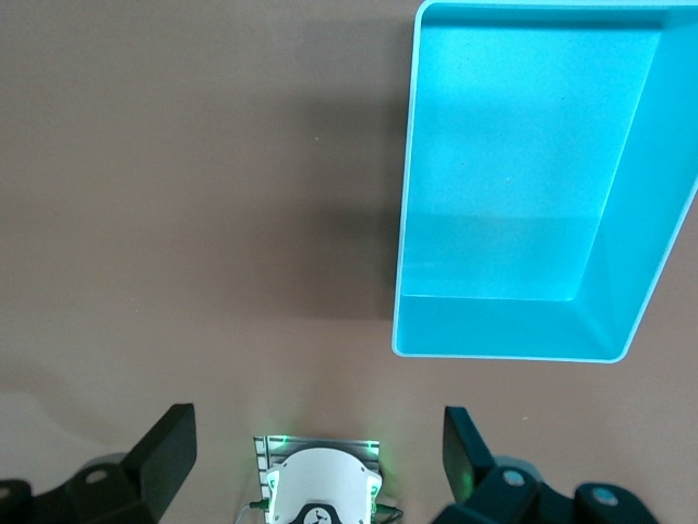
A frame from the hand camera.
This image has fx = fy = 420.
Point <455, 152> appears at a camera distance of 43.6 cm.
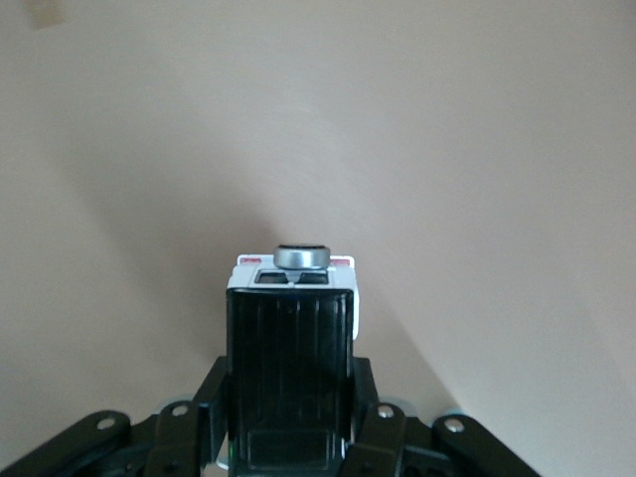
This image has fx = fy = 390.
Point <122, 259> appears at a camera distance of 29.1 cm.
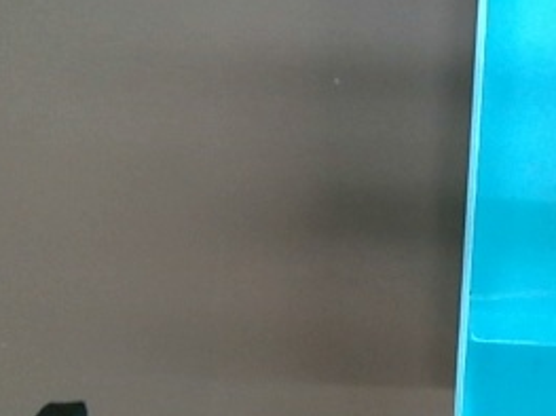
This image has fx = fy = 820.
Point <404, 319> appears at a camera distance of 59.0 cm.
